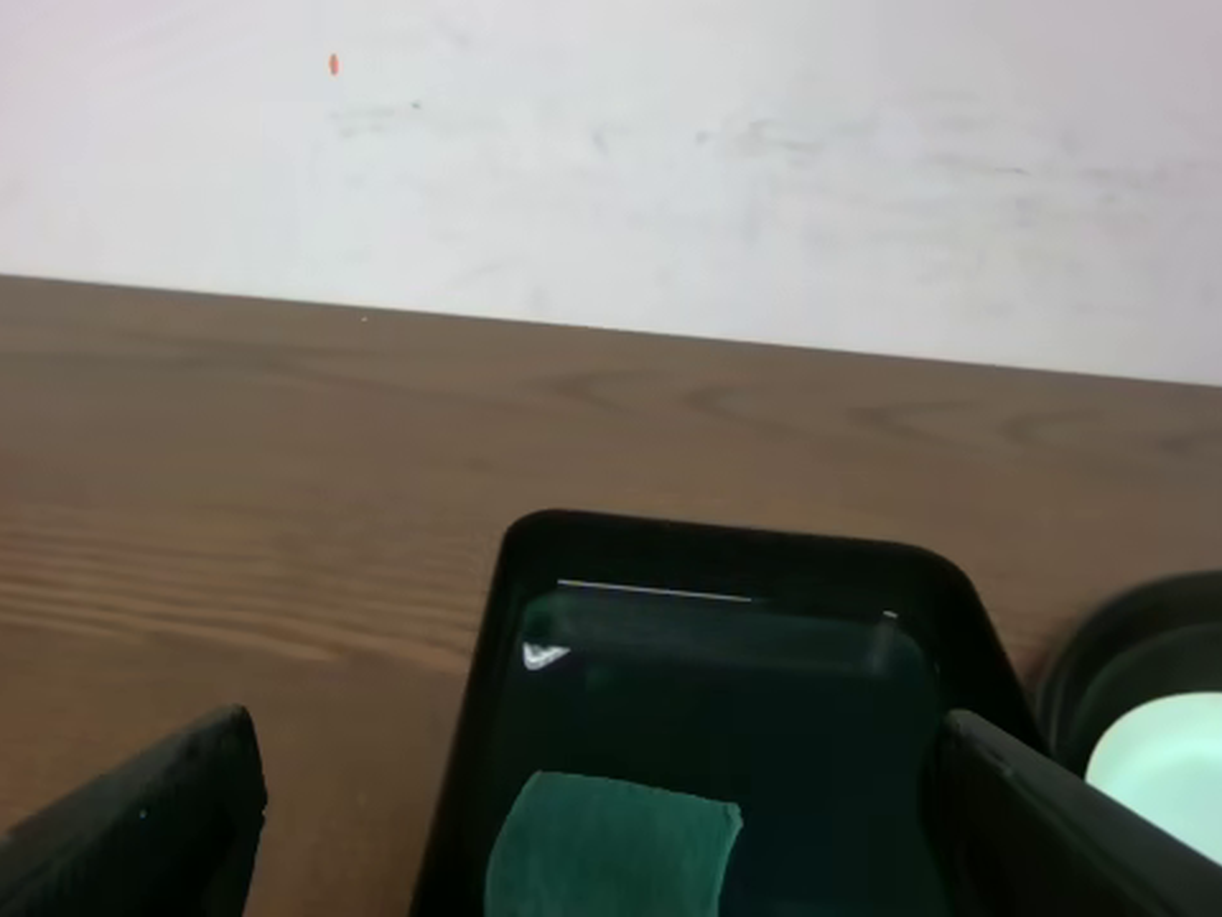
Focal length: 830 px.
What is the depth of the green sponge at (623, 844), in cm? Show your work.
Physical size ~ 6.7 cm
Edges: (495, 844), (731, 844)
Apparent size = 731 - 495 = 236 px
Distance from the camera = focal length * physical size / apparent size = 830 * 6.7 / 236 = 23.6 cm
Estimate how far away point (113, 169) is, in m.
0.575
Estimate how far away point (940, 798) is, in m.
0.091
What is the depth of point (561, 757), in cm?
28.7
